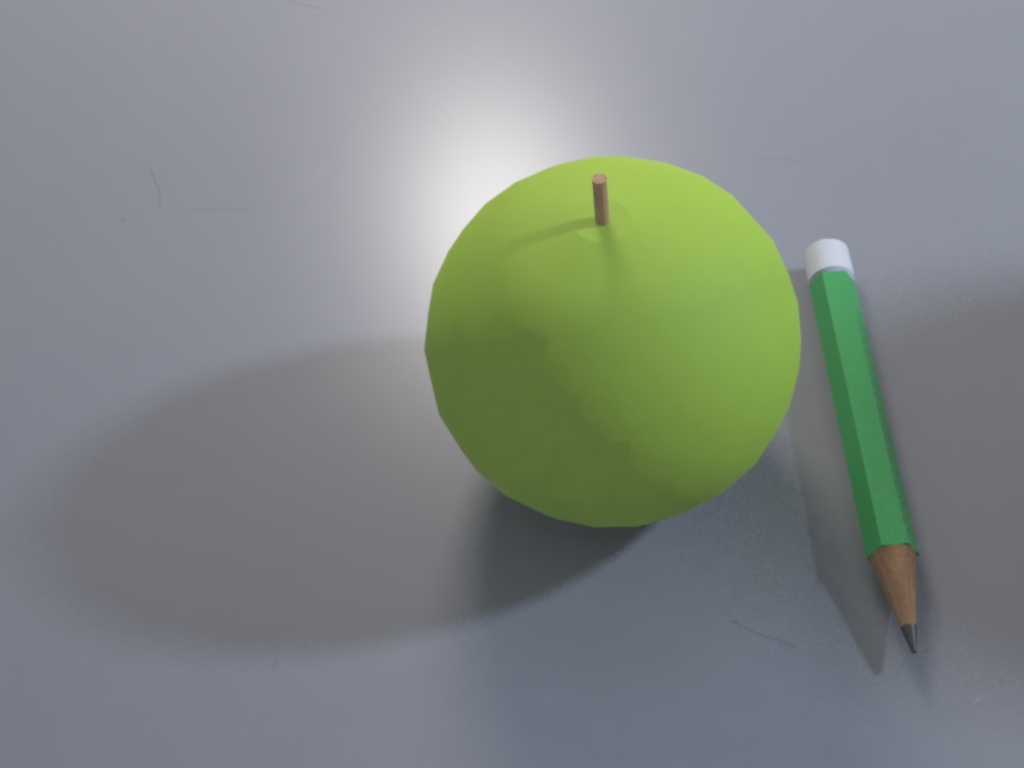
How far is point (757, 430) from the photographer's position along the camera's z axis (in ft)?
0.926

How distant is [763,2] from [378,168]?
110 mm

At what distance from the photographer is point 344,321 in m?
0.354

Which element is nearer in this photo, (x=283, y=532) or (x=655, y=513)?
(x=655, y=513)

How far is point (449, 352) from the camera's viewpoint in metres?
0.283

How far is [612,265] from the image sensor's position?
0.887 feet

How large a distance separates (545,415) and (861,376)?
80 millimetres

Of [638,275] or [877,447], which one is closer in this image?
[638,275]

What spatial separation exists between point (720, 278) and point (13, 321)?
0.575 ft

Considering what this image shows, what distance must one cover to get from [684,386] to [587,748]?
2.69 inches

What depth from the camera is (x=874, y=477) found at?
304 mm

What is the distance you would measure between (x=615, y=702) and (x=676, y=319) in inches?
2.86

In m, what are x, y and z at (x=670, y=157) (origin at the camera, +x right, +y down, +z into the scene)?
(0.037, -0.053, 0.377)

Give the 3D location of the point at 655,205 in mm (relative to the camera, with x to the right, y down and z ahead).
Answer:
(25, -31, 278)

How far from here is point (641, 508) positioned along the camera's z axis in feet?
0.930

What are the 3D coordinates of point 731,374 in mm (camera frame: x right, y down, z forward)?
(37, -2, 272)

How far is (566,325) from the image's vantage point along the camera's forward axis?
0.880ft

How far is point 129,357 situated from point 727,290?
14.7 cm

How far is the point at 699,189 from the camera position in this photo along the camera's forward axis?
0.285 m

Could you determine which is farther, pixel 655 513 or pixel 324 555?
pixel 324 555

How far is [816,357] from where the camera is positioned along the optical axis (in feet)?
1.099
